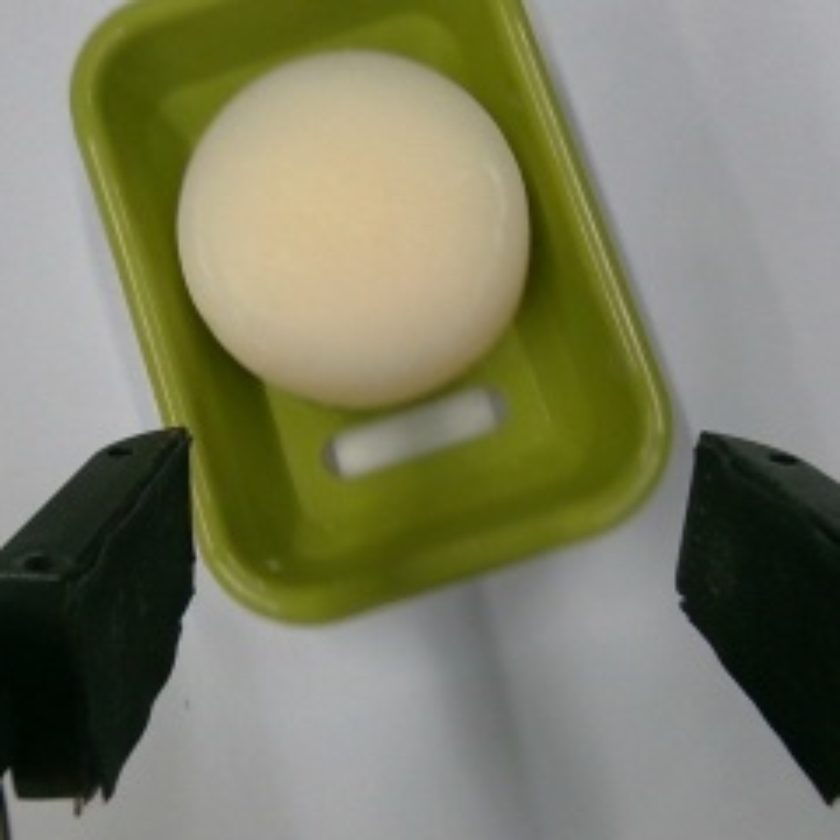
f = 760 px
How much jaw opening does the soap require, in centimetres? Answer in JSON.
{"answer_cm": 6.6}
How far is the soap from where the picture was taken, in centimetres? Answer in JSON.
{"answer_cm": 13.4}
